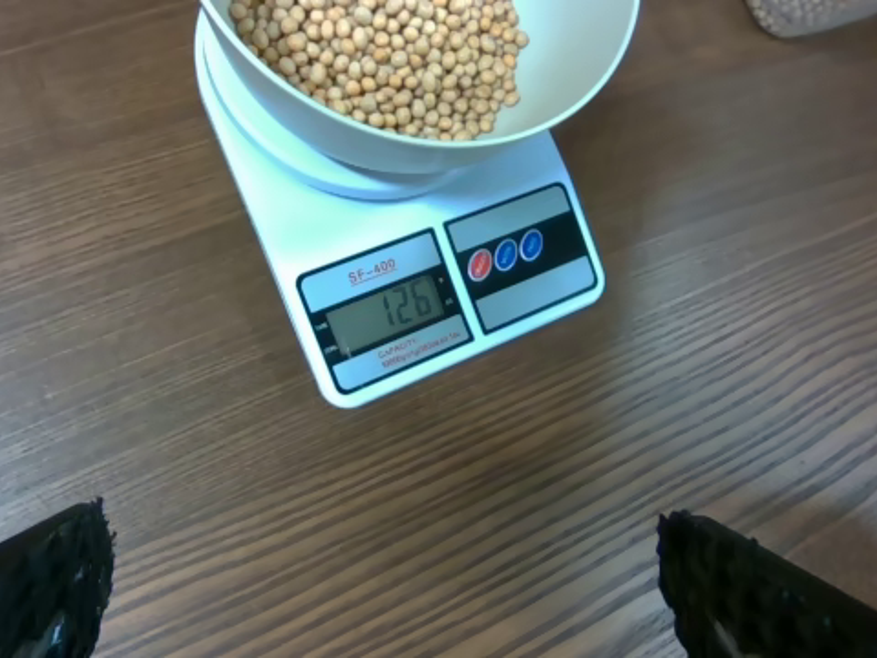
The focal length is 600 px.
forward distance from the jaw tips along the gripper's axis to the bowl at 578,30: 7.8 inches
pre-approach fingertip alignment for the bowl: Right by 2.9 inches, up by 3.0 inches
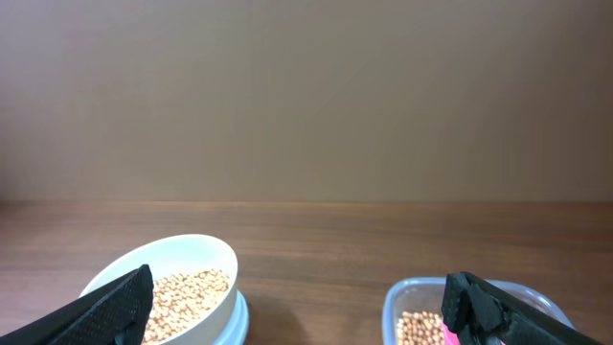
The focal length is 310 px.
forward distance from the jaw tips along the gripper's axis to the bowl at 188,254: 10.1 inches
